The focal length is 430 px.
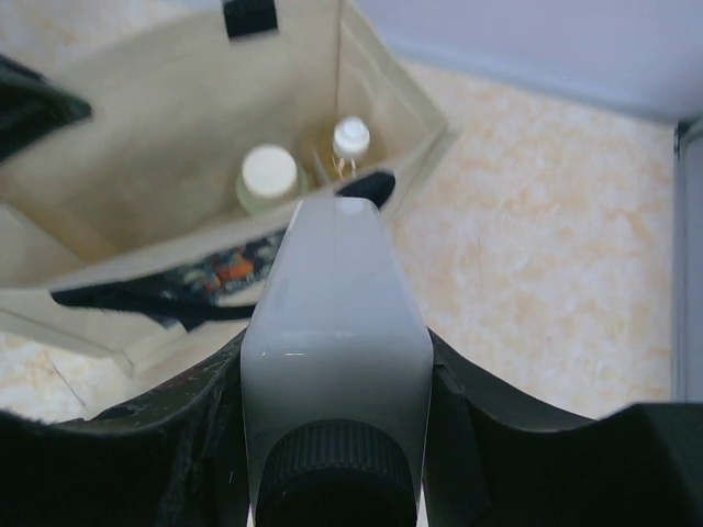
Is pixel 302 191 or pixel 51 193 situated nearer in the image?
pixel 51 193

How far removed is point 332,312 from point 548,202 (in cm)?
55.0

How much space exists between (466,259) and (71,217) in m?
0.425

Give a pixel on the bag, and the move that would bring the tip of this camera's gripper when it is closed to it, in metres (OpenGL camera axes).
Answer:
[165,121], offset (-0.145, 0.137, -0.193)

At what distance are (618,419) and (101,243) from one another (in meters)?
0.449

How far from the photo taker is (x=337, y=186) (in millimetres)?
280

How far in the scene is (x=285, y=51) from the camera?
0.326 m

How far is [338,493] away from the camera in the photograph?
0.281ft

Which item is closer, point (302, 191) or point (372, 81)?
point (372, 81)

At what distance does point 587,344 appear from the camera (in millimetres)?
540

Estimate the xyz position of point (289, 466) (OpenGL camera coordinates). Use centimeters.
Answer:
(-1.3, -4.0, -8.7)

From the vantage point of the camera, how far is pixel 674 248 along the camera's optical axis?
59.5 cm

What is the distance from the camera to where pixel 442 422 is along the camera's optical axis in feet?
0.305

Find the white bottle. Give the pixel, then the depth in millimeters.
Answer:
(335, 329), 100 millimeters

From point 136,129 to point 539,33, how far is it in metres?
0.508

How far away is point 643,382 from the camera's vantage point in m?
0.538

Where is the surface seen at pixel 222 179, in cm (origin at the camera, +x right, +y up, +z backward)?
(-13.4, 9.1, -44.7)

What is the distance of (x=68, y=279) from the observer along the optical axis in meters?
0.241
